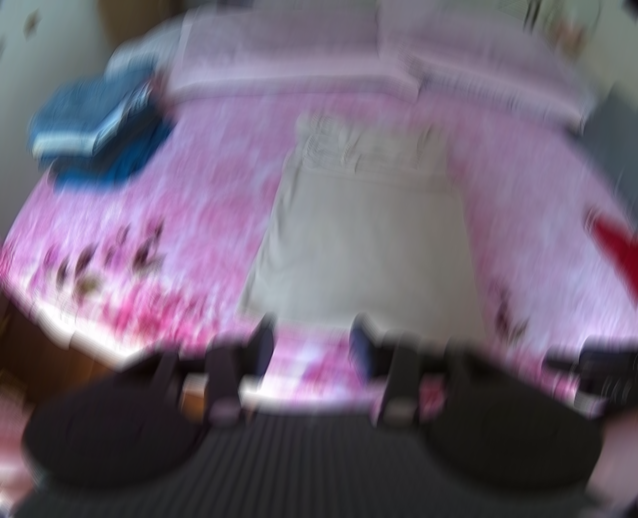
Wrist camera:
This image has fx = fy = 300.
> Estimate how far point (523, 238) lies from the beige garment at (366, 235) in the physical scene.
I get 33.6 centimeters.
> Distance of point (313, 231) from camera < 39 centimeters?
no
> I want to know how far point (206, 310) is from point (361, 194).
Around 33.8 centimeters, point to point.
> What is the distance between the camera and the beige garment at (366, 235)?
48.9 centimeters.
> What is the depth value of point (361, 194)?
Around 53.6 centimeters.
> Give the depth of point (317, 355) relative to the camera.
40.0 centimeters.
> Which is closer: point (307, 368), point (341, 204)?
Point (307, 368) is nearer.
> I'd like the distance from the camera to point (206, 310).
About 43.0 centimeters from the camera.
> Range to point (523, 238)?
49.6 centimeters.
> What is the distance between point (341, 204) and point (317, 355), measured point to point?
26.8 centimeters or so.
